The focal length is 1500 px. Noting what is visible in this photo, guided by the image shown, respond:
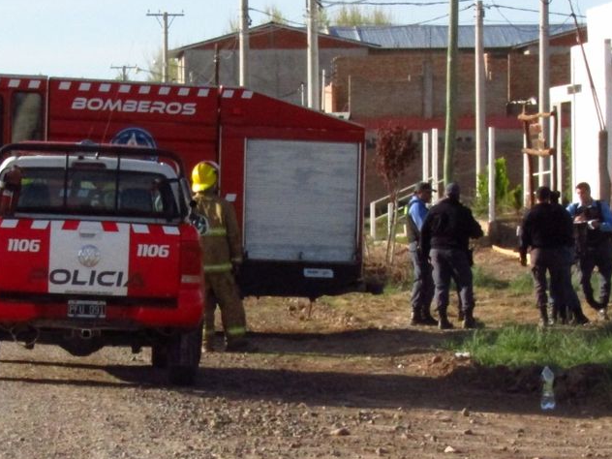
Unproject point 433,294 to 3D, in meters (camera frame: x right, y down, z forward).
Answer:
(1.63, 0.84, 19.40)

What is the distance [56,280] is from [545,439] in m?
4.02

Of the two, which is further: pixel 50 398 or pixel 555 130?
pixel 555 130

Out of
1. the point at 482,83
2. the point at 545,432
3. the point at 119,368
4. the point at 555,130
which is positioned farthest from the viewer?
the point at 482,83

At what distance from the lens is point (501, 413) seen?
11.7m

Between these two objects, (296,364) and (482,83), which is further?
(482,83)

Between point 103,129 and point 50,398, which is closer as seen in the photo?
point 50,398

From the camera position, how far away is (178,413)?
1095 centimetres

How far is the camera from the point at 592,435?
1061 cm

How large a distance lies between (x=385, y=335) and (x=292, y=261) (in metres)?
1.39

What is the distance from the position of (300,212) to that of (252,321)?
232cm

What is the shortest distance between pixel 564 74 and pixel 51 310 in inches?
2090

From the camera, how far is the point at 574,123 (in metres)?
32.6

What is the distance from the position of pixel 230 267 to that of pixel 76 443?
588cm

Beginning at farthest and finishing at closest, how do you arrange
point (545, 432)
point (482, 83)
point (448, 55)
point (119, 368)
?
point (482, 83) → point (448, 55) → point (119, 368) → point (545, 432)

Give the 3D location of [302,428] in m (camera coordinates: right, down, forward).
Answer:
(-0.02, 1.38, 10.45)

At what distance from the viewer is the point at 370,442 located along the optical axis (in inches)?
394

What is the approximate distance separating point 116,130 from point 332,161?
8.44ft

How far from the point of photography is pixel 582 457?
962 centimetres

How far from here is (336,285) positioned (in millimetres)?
17630

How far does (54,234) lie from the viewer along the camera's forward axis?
1180cm

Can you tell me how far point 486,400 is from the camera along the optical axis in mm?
12419

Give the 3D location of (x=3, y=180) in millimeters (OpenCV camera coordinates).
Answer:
(-2565, -414, 12587)
